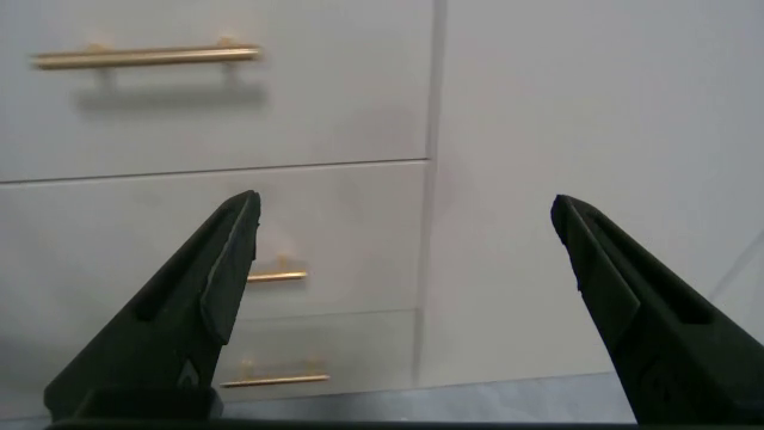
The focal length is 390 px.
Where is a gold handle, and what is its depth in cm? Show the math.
Pixel: (99, 57)
Edges: (32, 60), (259, 48)
Apparent span = √((259 − 32)² + (60 − 48)²) = 227 px
Real span ≈ 14.7 cm
Depth = focal length × real span / apparent span = 390 × 14.7 / 227 = 25.3 cm
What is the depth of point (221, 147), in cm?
33.5
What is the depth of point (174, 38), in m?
0.27
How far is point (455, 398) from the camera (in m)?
0.70
